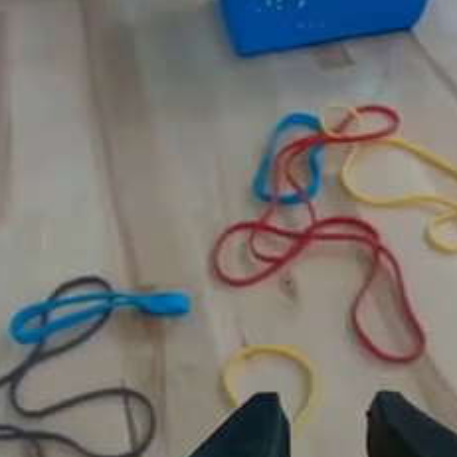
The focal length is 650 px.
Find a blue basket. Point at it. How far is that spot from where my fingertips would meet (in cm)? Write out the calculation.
Where the fingertips would meet: pixel (336, 424), depth ≈ 10.9 cm
Blue basket: pixel (291, 4), depth ≈ 39.8 cm
Ahead = object depth - fingertip depth = 39.8 - 10.9 = 28.9 cm
Right of the fingertips ≈ 0.0 cm
Down from the fingertips ≈ -21.1 cm
Total distance = √(ahead² + right² + down²) = √(28.9² + 0.0² + (-21.1)²) = 35.8 cm
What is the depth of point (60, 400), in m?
0.274
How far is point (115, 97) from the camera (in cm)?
40.6
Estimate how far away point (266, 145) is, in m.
0.370
